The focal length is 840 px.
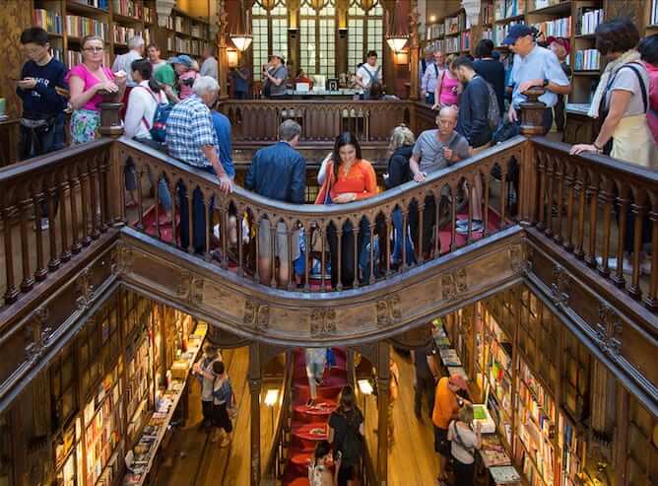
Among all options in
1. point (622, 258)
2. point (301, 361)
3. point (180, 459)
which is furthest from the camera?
point (301, 361)

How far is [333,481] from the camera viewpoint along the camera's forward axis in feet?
23.0

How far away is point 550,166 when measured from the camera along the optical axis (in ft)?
14.1

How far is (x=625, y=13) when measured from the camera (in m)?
6.56

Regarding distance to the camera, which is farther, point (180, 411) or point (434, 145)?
point (180, 411)

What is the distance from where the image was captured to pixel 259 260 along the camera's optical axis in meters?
4.95

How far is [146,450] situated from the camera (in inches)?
286

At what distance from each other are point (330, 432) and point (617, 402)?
3.18 meters

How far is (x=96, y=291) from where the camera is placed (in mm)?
4215

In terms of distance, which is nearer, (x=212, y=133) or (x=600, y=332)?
(x=600, y=332)

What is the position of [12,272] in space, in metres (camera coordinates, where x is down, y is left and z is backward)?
(0.11, 1.15, -3.04)

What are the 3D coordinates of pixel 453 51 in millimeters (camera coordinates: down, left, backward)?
(-3052, -1990, -13352)

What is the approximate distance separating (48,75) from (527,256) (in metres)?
2.95

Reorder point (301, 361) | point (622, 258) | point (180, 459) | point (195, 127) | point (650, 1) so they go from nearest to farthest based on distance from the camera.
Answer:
point (622, 258), point (195, 127), point (650, 1), point (180, 459), point (301, 361)

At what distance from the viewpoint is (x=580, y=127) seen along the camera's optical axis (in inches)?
292

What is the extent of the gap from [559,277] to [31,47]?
319 centimetres

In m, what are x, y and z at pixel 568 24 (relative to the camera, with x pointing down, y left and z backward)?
(-2.04, -2.24, -7.80)

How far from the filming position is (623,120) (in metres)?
3.68

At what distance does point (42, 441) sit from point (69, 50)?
15.4 feet

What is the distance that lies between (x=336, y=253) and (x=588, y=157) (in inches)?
74.7

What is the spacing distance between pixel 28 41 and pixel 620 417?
3.86 metres

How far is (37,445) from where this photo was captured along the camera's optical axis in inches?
182

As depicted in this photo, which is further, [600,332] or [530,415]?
[530,415]
